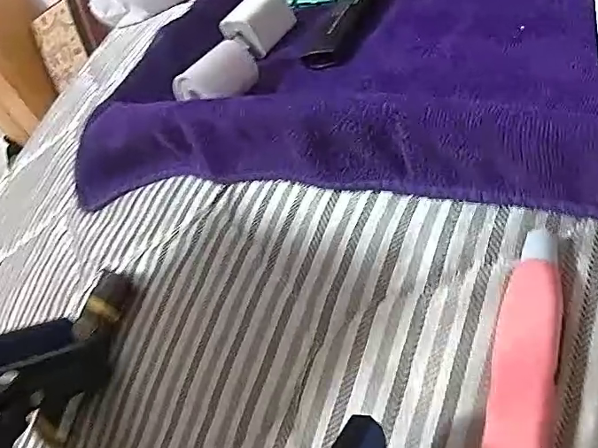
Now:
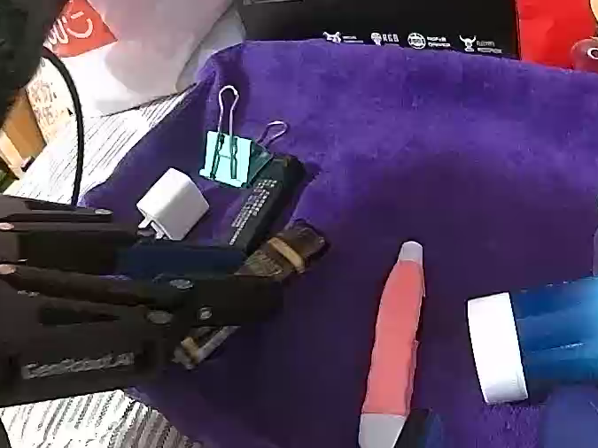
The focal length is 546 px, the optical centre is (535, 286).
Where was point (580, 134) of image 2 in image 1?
out of view
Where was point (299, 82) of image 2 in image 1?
out of view
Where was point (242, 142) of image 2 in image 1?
out of view
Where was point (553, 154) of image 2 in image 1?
out of view
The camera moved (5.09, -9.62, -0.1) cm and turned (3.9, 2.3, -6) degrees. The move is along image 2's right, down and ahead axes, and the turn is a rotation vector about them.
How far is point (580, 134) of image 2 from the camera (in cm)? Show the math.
Match in image 1: out of view, so can't triangulate
Depth ≈ 24.9 cm
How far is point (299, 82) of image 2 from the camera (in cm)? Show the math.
Match in image 1: out of view, so can't triangulate
Depth ≈ 28.6 cm
